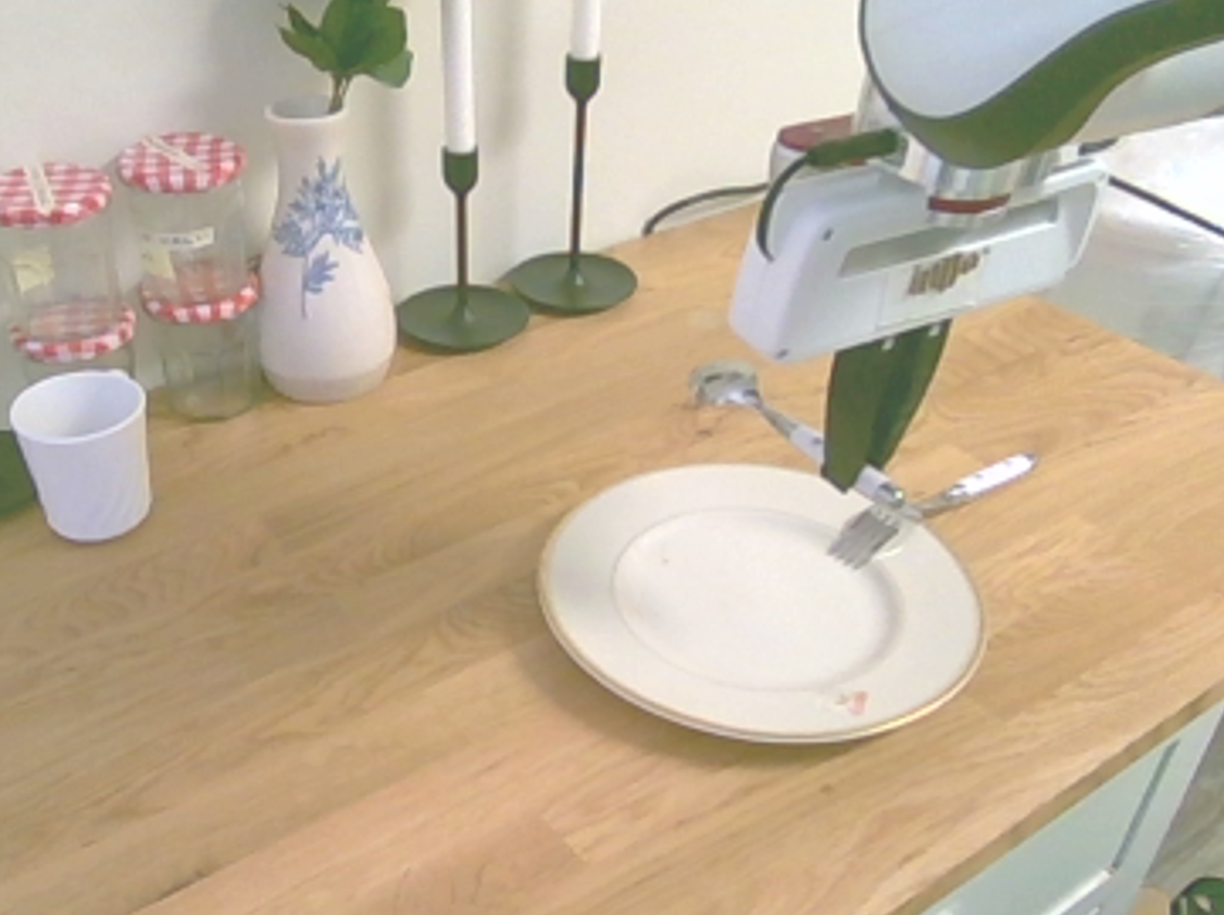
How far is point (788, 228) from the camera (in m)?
0.56
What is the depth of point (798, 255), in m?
0.56
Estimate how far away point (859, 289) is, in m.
0.58
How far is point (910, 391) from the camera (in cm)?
65.7
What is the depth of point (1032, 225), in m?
0.62
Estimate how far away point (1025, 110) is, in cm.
41.5
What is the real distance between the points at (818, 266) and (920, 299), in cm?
7.6
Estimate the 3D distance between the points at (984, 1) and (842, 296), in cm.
18.5
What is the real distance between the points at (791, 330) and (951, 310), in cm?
10.1
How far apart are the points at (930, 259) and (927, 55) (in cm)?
18.4
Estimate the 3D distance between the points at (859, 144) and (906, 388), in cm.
14.4
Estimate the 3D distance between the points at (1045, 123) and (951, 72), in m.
0.03
